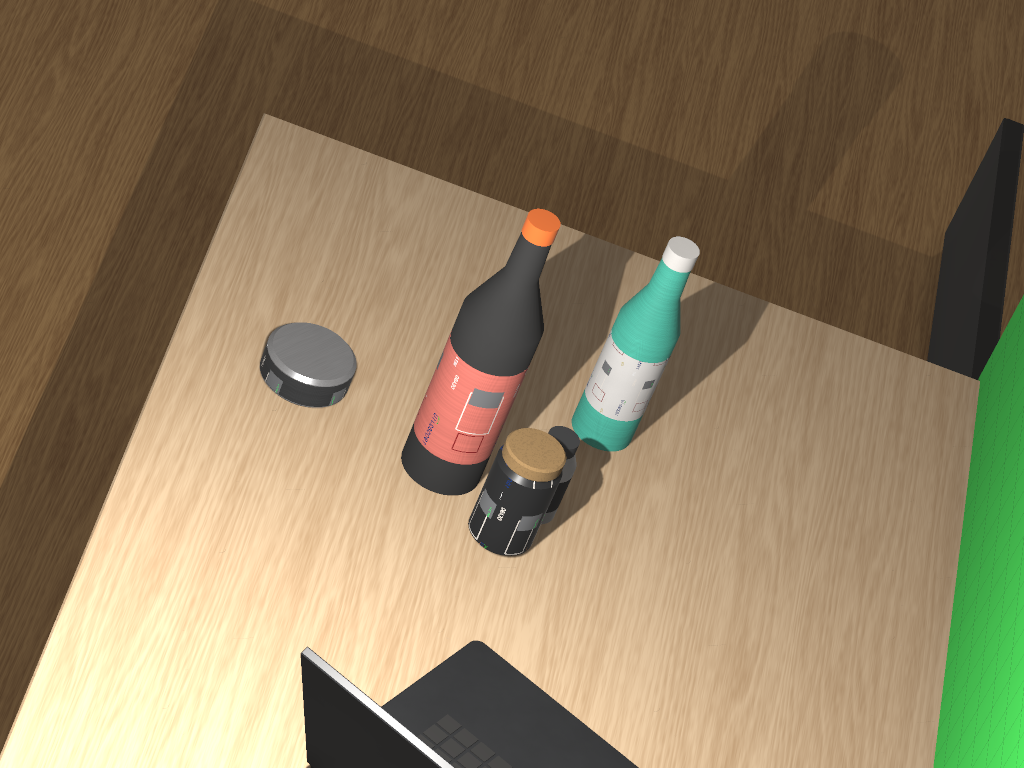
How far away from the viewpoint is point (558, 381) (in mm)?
3525

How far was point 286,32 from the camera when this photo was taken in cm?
503.8

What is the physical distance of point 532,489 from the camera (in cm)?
325.8

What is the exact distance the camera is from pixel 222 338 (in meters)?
3.417

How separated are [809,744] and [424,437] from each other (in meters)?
0.440

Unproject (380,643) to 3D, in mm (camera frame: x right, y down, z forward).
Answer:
(-113, 224, 3187)

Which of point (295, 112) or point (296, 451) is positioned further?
point (295, 112)

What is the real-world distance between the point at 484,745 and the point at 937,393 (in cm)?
79.3

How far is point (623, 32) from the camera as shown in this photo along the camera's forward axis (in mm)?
5297

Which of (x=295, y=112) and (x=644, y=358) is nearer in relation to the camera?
(x=644, y=358)

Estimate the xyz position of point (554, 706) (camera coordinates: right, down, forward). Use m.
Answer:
(0.037, 0.277, 3.179)

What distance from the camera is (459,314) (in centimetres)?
326.4

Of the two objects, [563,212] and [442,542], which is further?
[563,212]

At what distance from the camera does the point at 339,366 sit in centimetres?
338.5

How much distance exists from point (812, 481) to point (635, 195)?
152.5 centimetres

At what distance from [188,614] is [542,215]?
0.459m

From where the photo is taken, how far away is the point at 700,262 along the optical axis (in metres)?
4.949

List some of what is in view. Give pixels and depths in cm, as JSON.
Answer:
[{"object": "can", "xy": [308, 365], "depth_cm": 337.2}]
